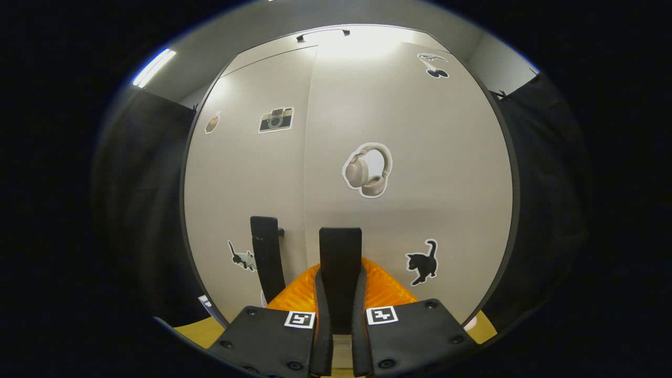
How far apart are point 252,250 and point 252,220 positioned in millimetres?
74

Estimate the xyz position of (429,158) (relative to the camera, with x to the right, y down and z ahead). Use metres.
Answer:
(0.094, -0.040, 0.150)

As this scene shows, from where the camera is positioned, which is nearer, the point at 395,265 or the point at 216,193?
the point at 395,265

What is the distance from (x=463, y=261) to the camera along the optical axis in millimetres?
136

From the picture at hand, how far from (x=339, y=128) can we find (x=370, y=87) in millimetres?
78

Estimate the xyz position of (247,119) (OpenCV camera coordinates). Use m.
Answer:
(-0.129, -0.120, 0.195)

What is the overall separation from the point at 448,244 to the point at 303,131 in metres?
0.21

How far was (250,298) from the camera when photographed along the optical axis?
0.624ft

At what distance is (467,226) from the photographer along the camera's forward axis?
13.8cm

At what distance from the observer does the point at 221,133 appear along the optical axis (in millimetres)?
201

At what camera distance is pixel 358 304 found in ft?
0.24

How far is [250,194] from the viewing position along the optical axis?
0.19m

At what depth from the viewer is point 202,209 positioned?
0.20m

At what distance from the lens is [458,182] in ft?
0.47

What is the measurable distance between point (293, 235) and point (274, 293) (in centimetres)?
7.9

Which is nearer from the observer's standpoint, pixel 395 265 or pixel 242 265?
pixel 395 265

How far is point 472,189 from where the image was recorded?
139mm

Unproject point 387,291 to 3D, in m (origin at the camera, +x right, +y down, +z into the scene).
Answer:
(0.032, 0.070, 0.085)

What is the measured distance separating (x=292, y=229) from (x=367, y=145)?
12.9cm

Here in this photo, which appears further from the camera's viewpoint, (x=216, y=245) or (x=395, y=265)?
(x=216, y=245)

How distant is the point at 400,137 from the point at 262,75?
25.9 centimetres
